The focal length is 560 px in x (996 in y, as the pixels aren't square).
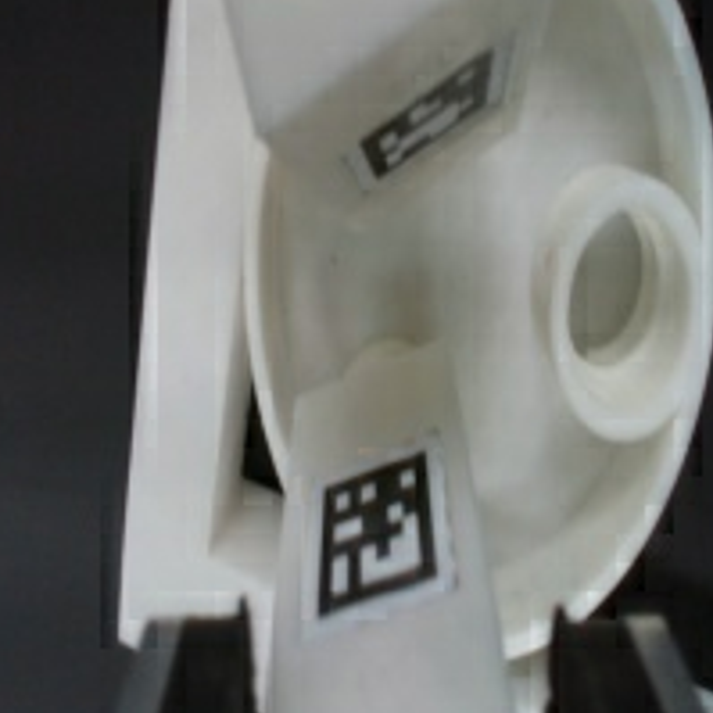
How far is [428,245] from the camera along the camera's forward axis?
0.477 feet

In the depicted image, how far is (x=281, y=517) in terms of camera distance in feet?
0.51

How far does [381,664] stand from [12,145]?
5.39 inches

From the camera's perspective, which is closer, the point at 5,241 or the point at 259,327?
the point at 259,327

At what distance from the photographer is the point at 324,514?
0.346 ft

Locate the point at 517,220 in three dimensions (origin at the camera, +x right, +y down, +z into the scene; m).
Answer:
(0.041, -0.019, 0.142)

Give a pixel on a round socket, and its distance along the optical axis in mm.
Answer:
[621,302], 144 mm

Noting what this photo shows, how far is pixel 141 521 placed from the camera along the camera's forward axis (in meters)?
0.14

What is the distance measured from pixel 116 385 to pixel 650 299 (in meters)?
0.14

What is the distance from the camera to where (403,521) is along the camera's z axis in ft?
0.33

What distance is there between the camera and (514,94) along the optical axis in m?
0.10

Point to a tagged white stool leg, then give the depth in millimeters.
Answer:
[381,535], 98 millimeters

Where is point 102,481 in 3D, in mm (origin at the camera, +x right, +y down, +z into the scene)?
(-75, 21, 170)

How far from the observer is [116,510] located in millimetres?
171

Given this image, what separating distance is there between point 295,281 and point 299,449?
0.123 ft

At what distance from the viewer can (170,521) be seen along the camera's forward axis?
138 millimetres

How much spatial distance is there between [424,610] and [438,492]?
0.66 inches

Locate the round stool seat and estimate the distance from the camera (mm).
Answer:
[460, 284], 146 mm

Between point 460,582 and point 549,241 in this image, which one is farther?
point 549,241

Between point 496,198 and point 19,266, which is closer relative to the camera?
point 496,198
